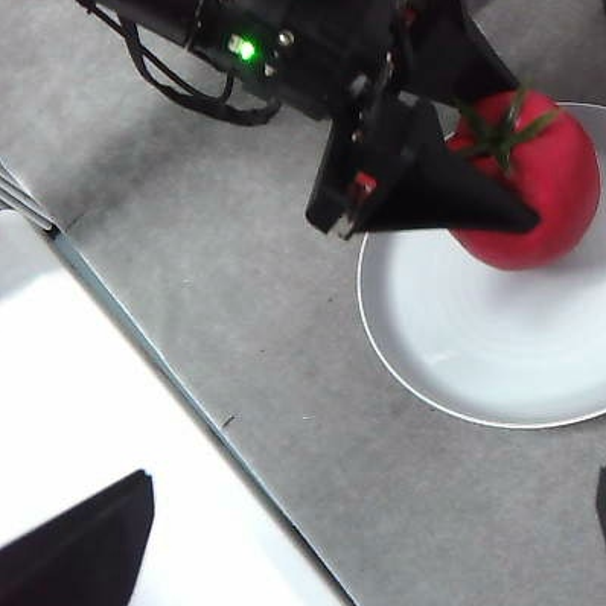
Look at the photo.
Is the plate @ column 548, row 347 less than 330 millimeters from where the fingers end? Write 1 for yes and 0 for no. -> 1
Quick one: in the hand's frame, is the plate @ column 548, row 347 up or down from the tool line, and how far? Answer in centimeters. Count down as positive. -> 6.5
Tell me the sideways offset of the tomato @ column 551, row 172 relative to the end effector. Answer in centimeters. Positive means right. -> 7.7
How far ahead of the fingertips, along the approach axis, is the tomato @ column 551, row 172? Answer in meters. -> 0.202
